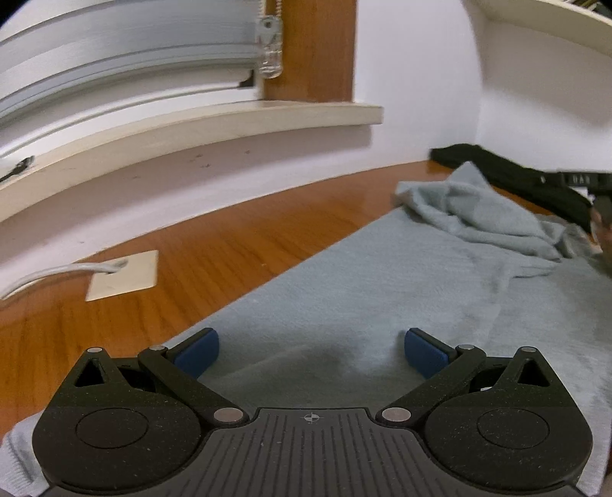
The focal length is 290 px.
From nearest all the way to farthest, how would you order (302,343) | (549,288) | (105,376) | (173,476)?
(173,476) < (105,376) < (302,343) < (549,288)

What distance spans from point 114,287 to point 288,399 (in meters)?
0.180

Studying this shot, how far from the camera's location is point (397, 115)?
17.92 inches

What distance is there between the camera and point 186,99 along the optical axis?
30.4 centimetres

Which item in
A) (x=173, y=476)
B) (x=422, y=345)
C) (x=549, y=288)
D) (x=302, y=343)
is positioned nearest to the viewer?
(x=173, y=476)

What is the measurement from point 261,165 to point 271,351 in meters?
0.248

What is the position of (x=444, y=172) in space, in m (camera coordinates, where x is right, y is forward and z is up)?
(0.258, 0.496, 0.176)

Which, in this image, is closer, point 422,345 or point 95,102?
point 422,345

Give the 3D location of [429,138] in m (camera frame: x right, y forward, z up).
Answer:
(0.260, 0.552, 0.275)

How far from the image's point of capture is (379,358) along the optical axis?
14.8 cm

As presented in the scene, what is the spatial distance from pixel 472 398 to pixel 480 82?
0.895 m

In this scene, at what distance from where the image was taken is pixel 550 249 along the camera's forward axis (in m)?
0.226

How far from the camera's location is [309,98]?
0.317 m

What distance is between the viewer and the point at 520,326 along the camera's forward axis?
0.530ft

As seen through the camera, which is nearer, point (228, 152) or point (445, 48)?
point (228, 152)

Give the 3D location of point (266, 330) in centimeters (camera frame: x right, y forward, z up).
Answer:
(-2.7, 16.7, -4.0)

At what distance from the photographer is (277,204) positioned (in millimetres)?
332

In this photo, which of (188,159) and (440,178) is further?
(440,178)

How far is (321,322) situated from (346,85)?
317 millimetres

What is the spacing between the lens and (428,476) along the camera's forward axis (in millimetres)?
41

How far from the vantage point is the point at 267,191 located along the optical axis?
354 millimetres

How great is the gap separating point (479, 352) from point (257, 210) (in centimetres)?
27.4

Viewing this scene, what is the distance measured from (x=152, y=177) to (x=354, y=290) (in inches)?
8.90
